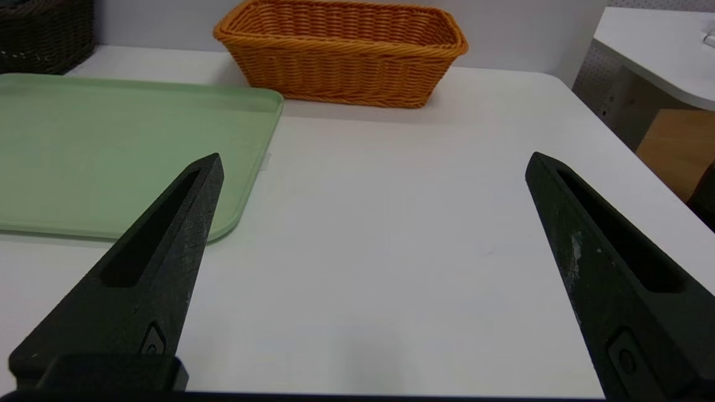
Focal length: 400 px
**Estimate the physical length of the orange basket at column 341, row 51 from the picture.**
~25.8 centimetres

